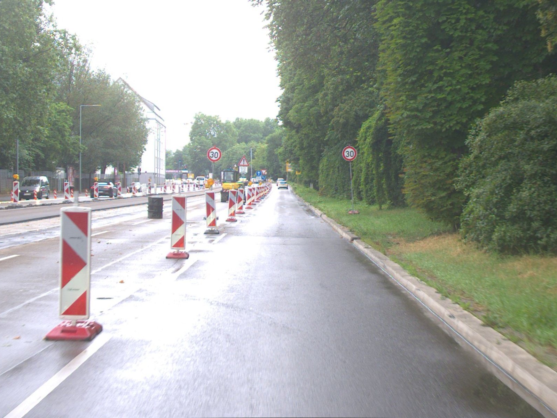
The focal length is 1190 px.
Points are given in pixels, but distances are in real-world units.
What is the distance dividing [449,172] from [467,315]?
43.8ft

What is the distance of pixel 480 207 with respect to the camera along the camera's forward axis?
947 inches

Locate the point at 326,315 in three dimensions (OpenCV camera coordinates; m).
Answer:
(0.52, 1.16, 13.17)

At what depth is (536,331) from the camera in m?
10.2

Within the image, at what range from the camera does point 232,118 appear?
48.5 m

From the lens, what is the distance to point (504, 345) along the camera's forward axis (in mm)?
10209

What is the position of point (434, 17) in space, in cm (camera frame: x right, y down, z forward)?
(364, -441, 2769)

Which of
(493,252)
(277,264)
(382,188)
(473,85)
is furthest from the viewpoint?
(382,188)

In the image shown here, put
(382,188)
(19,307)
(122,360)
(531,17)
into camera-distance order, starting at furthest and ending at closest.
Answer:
(382,188)
(531,17)
(19,307)
(122,360)

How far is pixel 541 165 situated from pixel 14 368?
1280 cm

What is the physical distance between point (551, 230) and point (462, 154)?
6.31 m

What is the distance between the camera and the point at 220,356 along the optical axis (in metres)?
9.89

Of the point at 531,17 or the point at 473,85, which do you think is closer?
the point at 473,85

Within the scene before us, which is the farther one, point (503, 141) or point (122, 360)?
point (503, 141)

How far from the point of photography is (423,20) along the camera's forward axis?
25483 millimetres

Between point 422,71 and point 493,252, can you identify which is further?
point 422,71

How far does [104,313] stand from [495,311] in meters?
4.23

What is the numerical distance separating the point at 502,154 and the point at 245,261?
5.06m

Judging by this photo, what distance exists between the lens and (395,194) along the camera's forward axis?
52516mm

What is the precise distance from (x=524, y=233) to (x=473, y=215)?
430cm

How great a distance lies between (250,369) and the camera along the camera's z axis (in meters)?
9.34

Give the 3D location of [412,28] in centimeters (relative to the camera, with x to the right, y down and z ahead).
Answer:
(285, -384, 2545)

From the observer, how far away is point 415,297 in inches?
618
